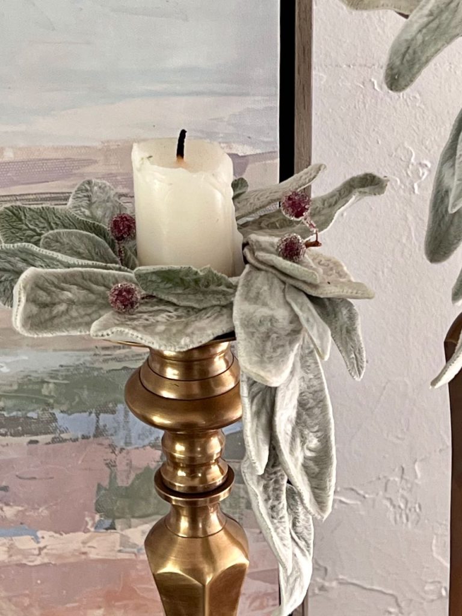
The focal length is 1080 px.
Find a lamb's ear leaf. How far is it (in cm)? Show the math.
Position in the image: (306, 431)
Edges: (304, 336), (316, 516)
Span in pixels = sqrt((316 - 304)**2 + (516 - 336)**2) = 180 px
True span ~ 12.5 cm
Depth = focal length * true span / span in pixels = 1080 * 12.5 / 180 = 75.0 cm
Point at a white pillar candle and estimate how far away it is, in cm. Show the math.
Position in the image: (186, 206)
Edges: (161, 138), (216, 271)
Span in pixels = sqrt((216 - 161)**2 + (271 - 138)**2) = 144 px
True span ~ 10.4 cm
Depth = focal length * true span / span in pixels = 1080 * 10.4 / 144 = 78.0 cm
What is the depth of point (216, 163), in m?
0.787
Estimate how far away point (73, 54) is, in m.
1.019
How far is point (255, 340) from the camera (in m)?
0.705
